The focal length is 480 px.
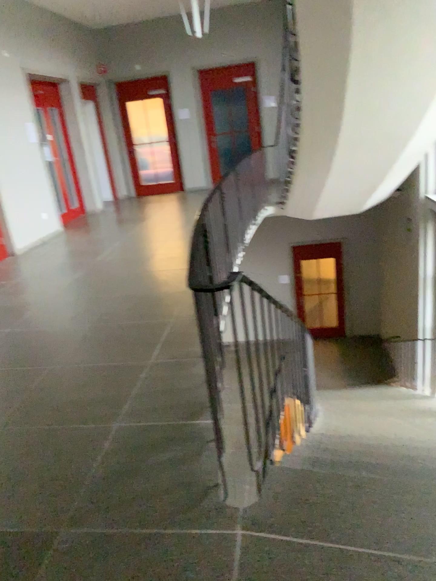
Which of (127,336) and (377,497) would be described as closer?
(377,497)

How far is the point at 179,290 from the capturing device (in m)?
4.28

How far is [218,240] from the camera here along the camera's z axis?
4125 mm

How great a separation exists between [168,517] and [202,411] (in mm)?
696

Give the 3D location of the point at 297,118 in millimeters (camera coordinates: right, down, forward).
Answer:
(762, -1572, 4570)

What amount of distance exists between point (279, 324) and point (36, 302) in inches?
99.7

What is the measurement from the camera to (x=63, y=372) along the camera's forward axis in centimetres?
307

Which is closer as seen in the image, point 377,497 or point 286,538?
point 286,538

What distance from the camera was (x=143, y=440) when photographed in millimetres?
2307

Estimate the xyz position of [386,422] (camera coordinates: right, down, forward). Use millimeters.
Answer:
(1325, 1082, 3787)

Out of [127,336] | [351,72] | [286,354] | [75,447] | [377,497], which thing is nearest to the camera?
[377,497]

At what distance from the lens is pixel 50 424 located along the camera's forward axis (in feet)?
8.30

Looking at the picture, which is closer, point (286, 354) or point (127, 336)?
point (286, 354)

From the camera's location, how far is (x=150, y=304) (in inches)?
159

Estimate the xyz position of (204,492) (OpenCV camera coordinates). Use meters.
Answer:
(-0.05, 0.84, 1.96)

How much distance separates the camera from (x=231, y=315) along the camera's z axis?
7.50 ft

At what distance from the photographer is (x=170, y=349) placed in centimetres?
318

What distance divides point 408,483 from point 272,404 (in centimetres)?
86

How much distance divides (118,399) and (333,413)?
7.87ft

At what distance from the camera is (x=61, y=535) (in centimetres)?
181

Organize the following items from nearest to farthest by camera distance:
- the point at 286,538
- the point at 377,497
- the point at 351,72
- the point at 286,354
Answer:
the point at 286,538, the point at 377,497, the point at 286,354, the point at 351,72

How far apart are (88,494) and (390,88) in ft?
12.6

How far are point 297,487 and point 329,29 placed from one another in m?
3.06
